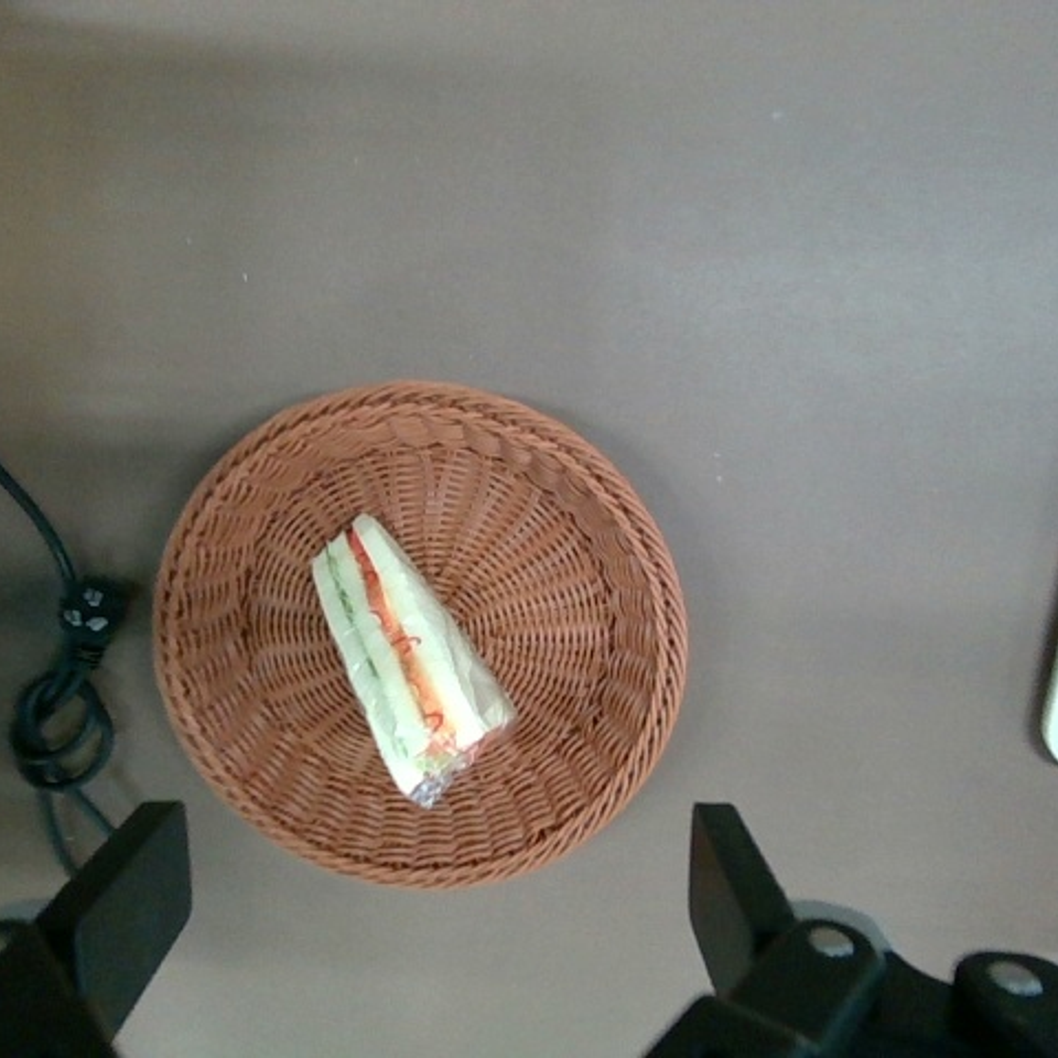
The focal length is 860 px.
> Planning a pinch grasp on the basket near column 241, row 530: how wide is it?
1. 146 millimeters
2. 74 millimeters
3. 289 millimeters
3
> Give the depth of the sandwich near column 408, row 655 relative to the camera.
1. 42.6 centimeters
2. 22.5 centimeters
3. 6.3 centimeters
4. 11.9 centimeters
1
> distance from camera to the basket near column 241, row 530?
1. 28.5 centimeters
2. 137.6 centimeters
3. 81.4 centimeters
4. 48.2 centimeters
4
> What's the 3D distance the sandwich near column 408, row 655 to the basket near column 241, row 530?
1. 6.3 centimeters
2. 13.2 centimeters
2
